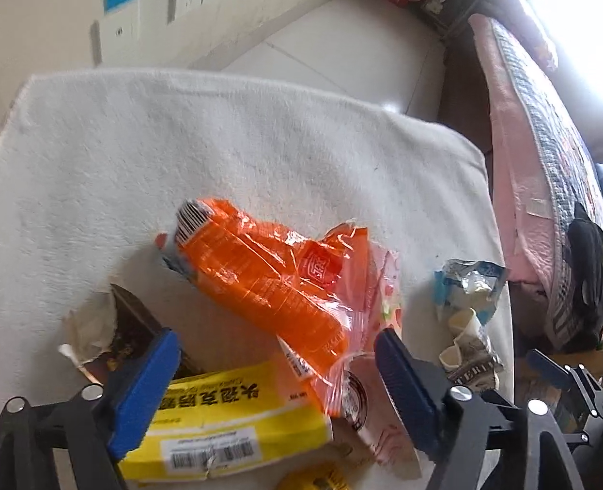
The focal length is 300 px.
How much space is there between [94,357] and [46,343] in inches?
1.83

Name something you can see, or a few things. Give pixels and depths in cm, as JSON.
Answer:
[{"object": "yellow carton", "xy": [229, 423], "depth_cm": 11.6}]

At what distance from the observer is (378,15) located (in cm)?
129.1

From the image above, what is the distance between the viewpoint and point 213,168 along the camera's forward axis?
0.20m

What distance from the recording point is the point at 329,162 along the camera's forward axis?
0.787 ft

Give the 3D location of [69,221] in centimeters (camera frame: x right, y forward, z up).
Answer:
(-14.9, 15.0, 1.7)

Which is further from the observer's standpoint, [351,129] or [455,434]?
[351,129]

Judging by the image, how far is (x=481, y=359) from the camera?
8.13 inches

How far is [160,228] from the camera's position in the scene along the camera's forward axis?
0.17 metres

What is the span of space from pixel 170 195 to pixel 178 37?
52.9 centimetres

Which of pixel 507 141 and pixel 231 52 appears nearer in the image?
pixel 507 141

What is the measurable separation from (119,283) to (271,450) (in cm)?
12.9

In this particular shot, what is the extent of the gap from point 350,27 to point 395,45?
27.1 centimetres

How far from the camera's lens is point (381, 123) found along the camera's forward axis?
0.28 metres

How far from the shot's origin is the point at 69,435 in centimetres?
4.5

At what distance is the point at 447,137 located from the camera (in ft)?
1.05

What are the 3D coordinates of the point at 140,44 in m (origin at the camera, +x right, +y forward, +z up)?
(-0.279, 0.388, 0.368)

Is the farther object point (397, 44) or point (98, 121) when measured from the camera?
point (397, 44)
